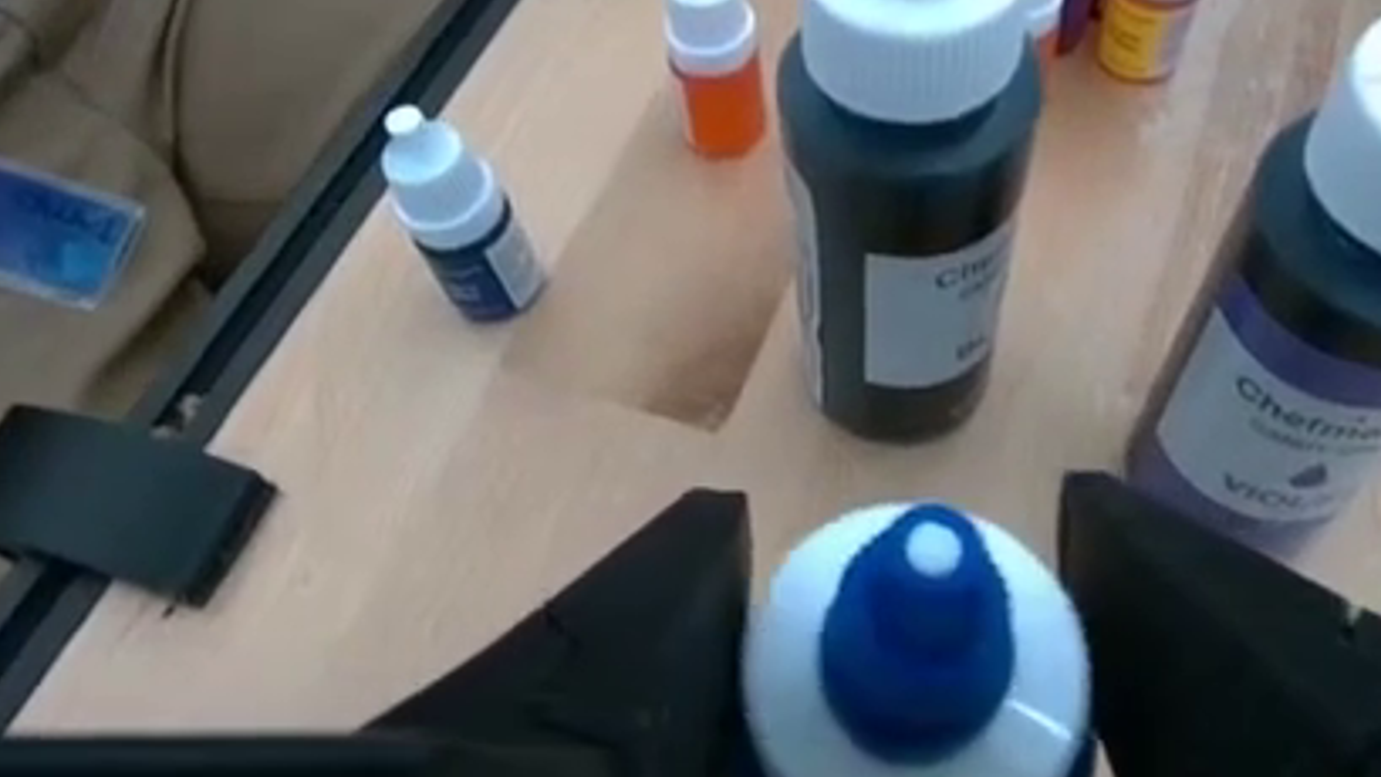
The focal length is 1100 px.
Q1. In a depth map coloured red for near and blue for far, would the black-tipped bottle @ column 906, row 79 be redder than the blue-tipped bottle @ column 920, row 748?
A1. No

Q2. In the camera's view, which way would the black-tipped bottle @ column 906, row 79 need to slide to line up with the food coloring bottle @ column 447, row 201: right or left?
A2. Left

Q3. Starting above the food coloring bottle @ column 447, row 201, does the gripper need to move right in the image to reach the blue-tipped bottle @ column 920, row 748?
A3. Yes

